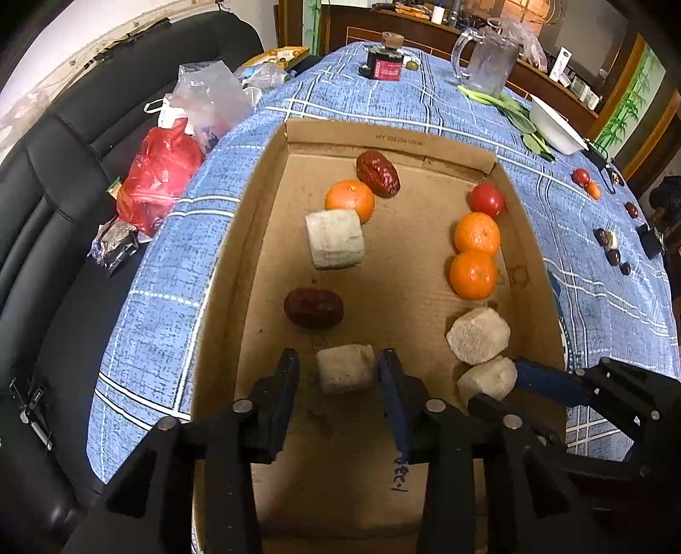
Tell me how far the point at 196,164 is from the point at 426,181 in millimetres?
532

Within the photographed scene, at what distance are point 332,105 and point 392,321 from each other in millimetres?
250

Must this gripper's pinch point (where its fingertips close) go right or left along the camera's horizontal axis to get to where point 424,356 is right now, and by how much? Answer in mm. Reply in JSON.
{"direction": "right", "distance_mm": 51}

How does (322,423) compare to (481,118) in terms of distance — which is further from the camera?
(481,118)

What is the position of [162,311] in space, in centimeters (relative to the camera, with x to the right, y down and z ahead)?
(-11.6, 1.6, 14.2)

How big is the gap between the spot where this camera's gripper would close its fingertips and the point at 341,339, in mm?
17

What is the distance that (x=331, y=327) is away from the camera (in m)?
0.15

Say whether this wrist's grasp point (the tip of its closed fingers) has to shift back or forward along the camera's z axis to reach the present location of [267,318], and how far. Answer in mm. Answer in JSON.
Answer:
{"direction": "forward", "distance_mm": 19}

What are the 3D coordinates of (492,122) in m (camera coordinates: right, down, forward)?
(0.242, -0.262, 0.301)

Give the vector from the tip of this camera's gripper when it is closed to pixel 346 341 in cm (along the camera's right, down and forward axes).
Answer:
(0.4, -0.4, 1.6)

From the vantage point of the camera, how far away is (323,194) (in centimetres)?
19.6

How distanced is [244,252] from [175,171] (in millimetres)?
480

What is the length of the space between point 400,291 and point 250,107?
71.7 cm

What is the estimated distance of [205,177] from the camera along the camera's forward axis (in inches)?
7.68

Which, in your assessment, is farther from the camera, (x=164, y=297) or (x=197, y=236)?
(x=197, y=236)

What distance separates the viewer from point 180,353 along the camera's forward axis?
133 mm

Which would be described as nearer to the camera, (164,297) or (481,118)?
(164,297)

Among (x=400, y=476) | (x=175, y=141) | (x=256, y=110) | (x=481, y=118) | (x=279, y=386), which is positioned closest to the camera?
(x=279, y=386)

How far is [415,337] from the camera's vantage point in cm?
15.1

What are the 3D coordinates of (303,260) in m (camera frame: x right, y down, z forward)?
(-0.024, -0.018, 0.168)

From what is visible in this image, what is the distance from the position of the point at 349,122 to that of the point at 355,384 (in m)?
0.20

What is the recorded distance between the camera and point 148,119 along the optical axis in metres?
0.55

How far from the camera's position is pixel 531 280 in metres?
0.16

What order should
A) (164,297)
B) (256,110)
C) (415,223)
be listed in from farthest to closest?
(256,110) > (415,223) > (164,297)

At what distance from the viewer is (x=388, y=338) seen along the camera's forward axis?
150 mm

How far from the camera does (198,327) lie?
5.55 inches

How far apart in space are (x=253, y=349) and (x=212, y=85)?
63.3 centimetres
